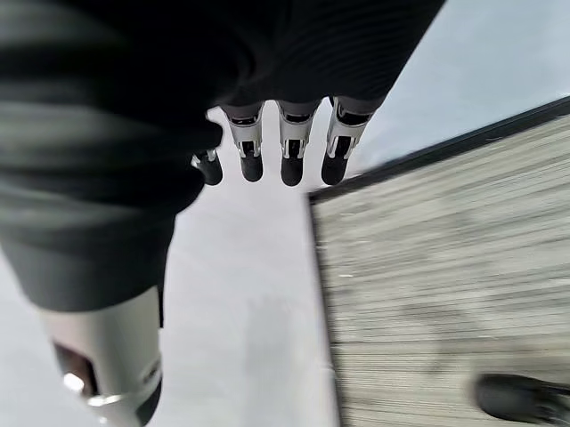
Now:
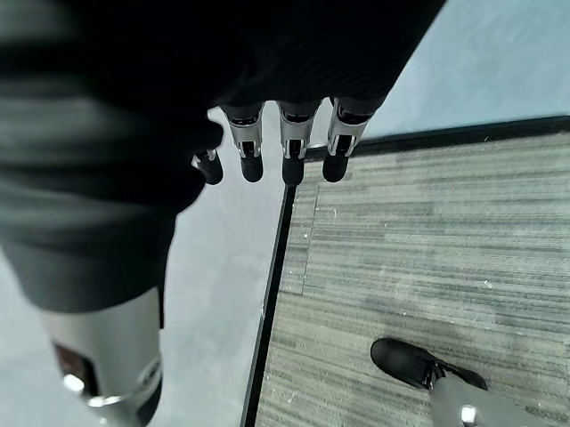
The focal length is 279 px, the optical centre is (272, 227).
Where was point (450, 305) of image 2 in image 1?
[533, 314]
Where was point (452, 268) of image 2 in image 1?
[518, 272]
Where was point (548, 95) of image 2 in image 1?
[543, 80]
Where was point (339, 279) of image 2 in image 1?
[399, 315]
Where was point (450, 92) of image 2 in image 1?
[446, 105]
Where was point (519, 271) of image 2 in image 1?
out of view
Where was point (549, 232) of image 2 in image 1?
out of view
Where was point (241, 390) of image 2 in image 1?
out of view
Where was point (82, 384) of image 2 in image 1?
on the gripper
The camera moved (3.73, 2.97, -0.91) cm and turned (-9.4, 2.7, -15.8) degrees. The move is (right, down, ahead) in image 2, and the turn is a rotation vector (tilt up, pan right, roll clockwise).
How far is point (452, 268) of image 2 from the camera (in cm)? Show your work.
In image 1: (518, 272)
Lens distortion: small
Corrected for the turn = (518, 272) rotated by (9.4, -2.7, 15.8) degrees = (475, 285)
Shift in x = 475 - 452 = 23 px
Pixels from centre = 475 - 272 = 203 px
Depth = (focal length * move right - pixels from centre * move ahead) / shift = (279 * 3.73 - 203 * (-0.91)) / 23 = (1040.67 - (-184.73)) / 23 = 1225.4 / 23 = 53.3 cm
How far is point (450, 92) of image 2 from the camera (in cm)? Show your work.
In image 1: (446, 105)
Lens distortion: small
Corrected for the turn = (446, 105) rotated by (9.4, -2.7, 15.8) degrees = (474, 106)
Shift in x = 474 - 450 = 24 px
Pixels from centre = 474 - 272 = 202 px
Depth = (focal length * move right - pixels from centre * move ahead) / shift = (279 * 3.73 - 202 * (-0.91)) / 24 = (1040.67 - (-183.82)) / 24 = 1224.49 / 24 = 51.0 cm
